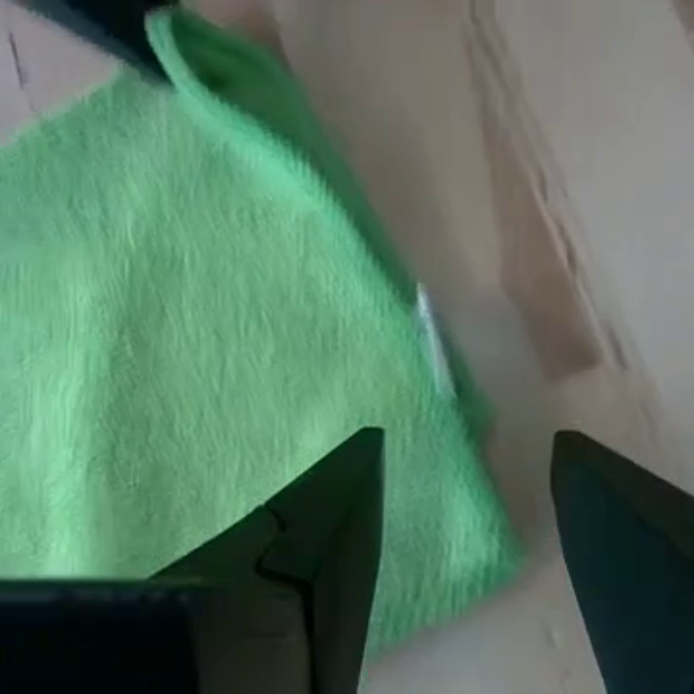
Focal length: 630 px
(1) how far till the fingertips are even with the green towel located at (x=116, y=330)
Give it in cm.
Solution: Approx. 3.5 cm.
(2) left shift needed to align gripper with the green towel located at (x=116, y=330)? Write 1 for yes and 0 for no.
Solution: 1
